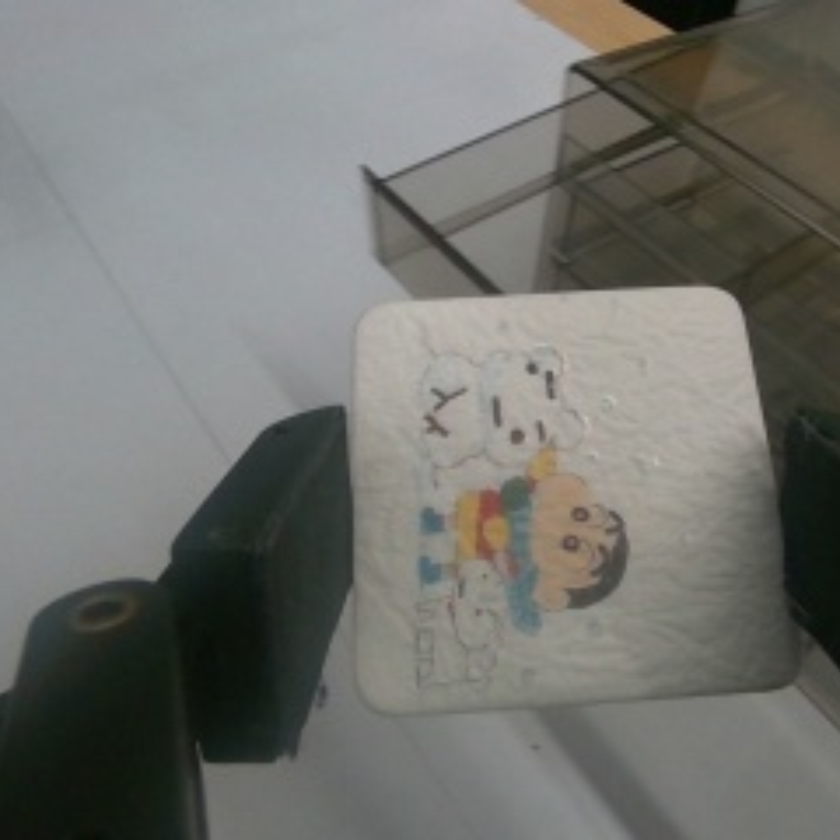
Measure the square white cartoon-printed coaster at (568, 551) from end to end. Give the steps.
Physical span ≈ 4.9 cm
Endpoints: (355, 511), (771, 486)
Span in pixels = √((771 - 355)² + (511 - 486)²) = 417 px
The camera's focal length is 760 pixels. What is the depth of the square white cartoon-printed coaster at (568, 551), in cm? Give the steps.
Distance = focal length × physical span / span in pixels = 760 × 4.9 / 417 = 8.9 cm
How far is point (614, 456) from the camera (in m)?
0.09
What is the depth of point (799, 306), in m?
0.20
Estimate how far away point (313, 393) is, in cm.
27.1
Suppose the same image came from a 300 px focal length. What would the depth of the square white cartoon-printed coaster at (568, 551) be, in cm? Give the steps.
Distance = focal length × physical span / span in pixels = 300 × 4.9 / 417 = 3.5 cm
